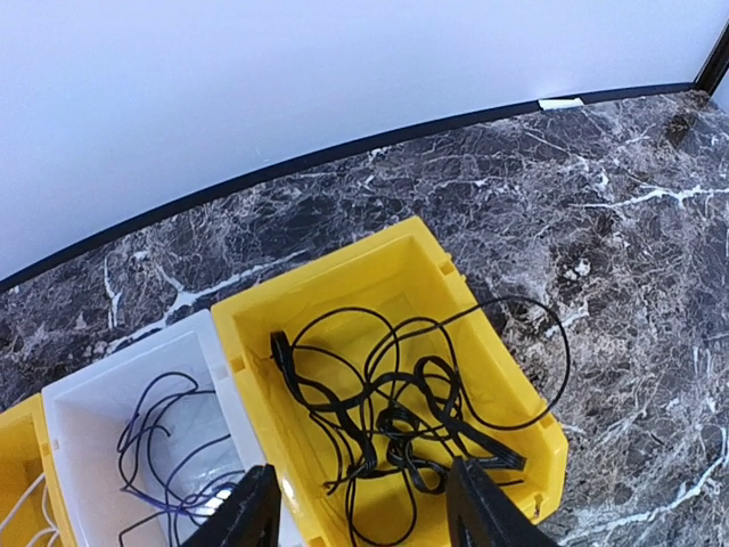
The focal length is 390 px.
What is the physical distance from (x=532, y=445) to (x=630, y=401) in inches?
5.13

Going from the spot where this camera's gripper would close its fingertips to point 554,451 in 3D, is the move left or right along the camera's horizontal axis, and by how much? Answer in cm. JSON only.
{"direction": "right", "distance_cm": 8.7}

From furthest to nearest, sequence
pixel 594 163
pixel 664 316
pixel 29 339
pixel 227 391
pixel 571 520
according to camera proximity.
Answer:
pixel 594 163 > pixel 29 339 > pixel 664 316 > pixel 571 520 > pixel 227 391

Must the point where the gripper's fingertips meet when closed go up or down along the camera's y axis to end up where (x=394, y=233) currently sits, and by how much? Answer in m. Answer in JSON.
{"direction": "up", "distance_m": 0.075}

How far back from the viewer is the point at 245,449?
15.6 cm

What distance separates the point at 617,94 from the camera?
1.275 ft

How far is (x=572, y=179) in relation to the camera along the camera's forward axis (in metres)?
0.311

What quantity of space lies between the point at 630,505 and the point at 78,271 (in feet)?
1.584

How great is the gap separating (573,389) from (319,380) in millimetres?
172

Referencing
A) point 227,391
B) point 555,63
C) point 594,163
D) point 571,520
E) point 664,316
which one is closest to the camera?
point 227,391

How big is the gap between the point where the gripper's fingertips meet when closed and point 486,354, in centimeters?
10.0

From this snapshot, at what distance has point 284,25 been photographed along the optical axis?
24.2 centimetres

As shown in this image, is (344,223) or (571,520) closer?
(571,520)

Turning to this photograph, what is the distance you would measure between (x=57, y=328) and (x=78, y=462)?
6.58 inches

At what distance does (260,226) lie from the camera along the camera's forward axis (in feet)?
0.998

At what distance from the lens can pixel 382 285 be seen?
0.703 feet

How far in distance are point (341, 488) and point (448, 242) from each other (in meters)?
0.188

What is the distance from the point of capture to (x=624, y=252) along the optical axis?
10.84 inches

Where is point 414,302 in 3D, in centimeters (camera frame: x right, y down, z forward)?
(3.3, 1.5, 21.8)

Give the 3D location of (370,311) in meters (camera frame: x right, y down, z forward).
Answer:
(0.009, 0.021, 0.227)

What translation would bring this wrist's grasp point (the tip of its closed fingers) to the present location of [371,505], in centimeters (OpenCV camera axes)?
(0.8, 8.3, 11.3)

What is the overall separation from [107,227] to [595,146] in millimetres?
498

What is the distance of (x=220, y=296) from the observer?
0.278m

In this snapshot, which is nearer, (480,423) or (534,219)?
(480,423)

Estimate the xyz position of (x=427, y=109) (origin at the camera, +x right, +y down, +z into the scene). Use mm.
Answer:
(72, -164, 361)

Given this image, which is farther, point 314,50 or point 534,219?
point 534,219

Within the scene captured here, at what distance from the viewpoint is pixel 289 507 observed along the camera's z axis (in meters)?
0.143
